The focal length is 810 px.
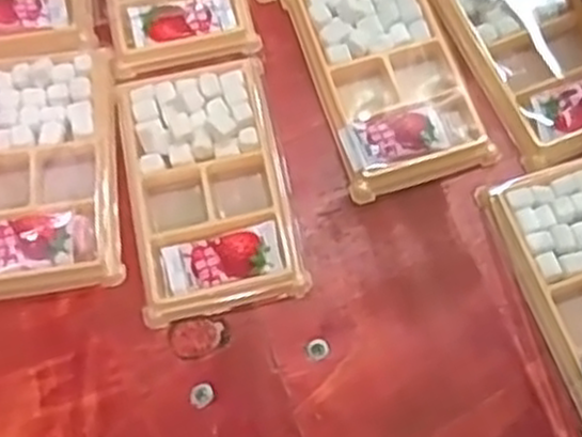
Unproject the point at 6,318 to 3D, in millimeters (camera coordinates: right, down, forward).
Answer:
(-137, 49, 414)

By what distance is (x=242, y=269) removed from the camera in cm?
39.9

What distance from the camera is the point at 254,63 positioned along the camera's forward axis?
45.1 centimetres

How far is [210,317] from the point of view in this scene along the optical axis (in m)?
0.404

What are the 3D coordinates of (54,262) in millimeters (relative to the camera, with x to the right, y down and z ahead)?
(-114, 22, 412)

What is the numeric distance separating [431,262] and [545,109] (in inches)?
4.11

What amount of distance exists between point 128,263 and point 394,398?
149mm

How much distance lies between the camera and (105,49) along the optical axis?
0.464 metres

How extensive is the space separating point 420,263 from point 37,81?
226 mm

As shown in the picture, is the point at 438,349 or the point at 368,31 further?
the point at 368,31

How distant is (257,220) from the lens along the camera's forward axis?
40.7 centimetres

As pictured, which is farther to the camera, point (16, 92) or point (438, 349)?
point (16, 92)

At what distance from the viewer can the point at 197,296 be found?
1.323 ft

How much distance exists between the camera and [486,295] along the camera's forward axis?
1.293 ft

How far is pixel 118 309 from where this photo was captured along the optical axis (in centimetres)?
40.9

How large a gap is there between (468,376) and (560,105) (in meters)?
0.154

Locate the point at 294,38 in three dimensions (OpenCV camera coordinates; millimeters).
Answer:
(3, -102, 464)

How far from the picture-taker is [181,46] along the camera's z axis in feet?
1.506

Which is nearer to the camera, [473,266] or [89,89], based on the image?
[473,266]

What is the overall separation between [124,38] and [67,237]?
119 millimetres

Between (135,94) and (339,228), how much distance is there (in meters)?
0.132
